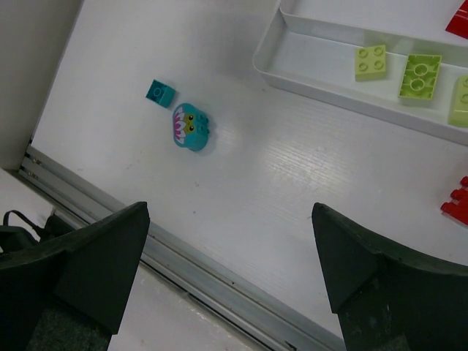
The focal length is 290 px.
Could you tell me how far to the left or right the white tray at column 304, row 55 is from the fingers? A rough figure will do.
Looks like 87 mm to the right.

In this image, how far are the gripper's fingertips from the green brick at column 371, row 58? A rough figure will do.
My estimate: 272 mm.

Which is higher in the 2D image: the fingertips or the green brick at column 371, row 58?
The green brick at column 371, row 58 is higher in the 2D image.

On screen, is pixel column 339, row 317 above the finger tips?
No.

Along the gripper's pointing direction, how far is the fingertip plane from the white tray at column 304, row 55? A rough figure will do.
It's 274 mm.

